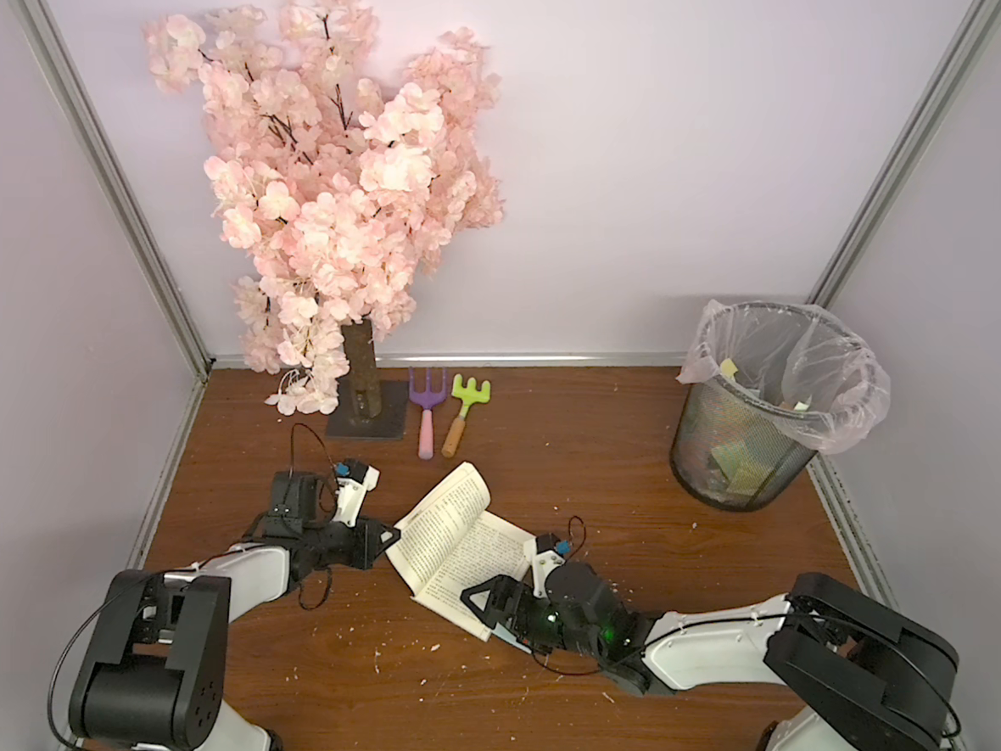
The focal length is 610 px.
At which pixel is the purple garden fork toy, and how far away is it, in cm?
(427, 400), 116.9 cm
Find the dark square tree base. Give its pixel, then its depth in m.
(389, 422), 1.146 m
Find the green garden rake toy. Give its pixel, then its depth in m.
(467, 394), 1.184 m
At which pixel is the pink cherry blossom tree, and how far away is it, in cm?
(333, 188), 68.8 cm
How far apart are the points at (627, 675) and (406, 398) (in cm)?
65.6
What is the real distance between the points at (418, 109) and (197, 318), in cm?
81.2
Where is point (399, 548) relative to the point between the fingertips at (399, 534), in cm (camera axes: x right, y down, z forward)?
0.1, 2.0, -0.9
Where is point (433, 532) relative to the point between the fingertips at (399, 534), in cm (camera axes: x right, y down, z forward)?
5.2, -0.4, -0.8
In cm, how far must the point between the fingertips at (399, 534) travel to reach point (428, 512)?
5.5
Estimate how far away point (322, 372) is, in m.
0.773
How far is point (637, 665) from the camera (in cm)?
64.5
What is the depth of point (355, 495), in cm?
86.3
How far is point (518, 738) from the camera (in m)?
0.804
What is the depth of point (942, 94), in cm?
83.7
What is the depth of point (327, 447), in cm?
112.2
